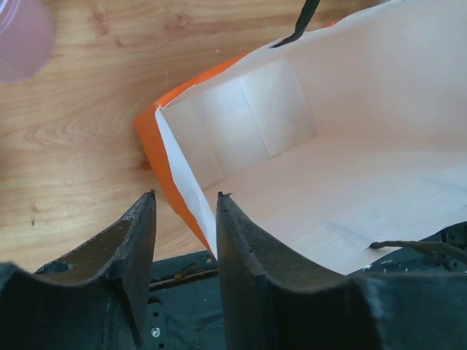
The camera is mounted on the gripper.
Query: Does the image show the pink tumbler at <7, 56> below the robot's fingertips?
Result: no
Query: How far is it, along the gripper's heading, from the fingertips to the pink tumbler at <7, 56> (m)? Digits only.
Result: 0.168
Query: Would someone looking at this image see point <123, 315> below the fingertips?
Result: yes
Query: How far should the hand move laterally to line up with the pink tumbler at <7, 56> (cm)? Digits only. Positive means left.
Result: +15.1
